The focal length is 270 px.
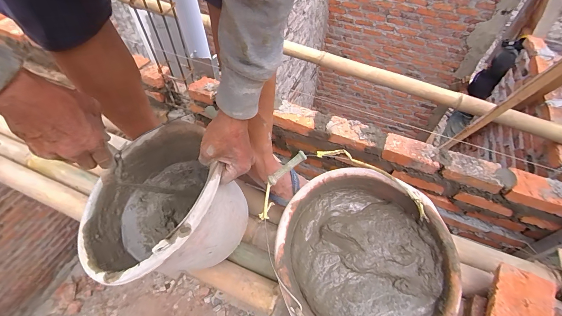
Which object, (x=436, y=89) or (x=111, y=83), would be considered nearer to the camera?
(x=111, y=83)

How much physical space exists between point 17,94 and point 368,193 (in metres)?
0.511

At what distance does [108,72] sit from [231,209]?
31.3cm

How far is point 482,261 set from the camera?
602 mm

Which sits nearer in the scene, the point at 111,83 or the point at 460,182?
the point at 111,83

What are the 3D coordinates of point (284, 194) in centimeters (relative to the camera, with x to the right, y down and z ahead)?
(1.1, 8.3, 62.7)

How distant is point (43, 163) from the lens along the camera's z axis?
0.798 metres

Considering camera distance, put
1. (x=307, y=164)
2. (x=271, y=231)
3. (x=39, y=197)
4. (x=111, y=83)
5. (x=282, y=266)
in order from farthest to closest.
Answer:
(x=307, y=164)
(x=39, y=197)
(x=271, y=231)
(x=111, y=83)
(x=282, y=266)

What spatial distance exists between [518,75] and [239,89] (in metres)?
1.835

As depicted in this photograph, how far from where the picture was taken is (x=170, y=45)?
0.900 m

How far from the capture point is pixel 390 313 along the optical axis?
0.407 m

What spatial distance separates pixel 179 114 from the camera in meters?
1.098

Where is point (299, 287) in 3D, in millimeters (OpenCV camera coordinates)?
(31, 211, 454)

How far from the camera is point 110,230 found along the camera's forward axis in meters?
0.531

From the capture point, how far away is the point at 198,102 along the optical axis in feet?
3.201

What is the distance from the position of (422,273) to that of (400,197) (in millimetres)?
124

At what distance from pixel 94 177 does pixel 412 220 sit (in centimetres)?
81.3

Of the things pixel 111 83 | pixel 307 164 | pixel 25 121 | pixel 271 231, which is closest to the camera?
pixel 25 121

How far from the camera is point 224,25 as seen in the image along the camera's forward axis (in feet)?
1.143

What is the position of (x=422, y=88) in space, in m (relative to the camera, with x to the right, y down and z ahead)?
(0.558, -0.273, 1.047)

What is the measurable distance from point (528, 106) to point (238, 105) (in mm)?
1484

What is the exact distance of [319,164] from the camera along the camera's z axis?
3.127 ft

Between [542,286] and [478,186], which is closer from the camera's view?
[542,286]
